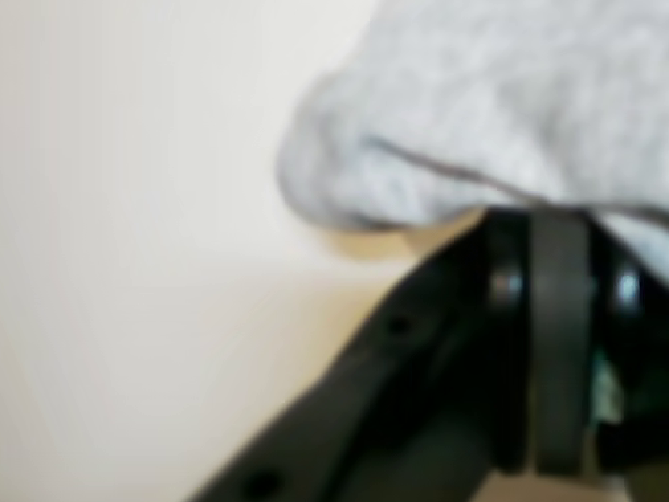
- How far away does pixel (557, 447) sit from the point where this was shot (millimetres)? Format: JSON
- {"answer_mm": 95}
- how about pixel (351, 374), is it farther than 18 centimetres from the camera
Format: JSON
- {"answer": false}
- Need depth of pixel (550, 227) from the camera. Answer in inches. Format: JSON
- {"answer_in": 3.8}
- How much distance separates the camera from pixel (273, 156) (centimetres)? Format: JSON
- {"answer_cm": 15.8}
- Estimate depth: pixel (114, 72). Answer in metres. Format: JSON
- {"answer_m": 0.181}
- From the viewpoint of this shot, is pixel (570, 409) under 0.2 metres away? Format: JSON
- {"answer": true}
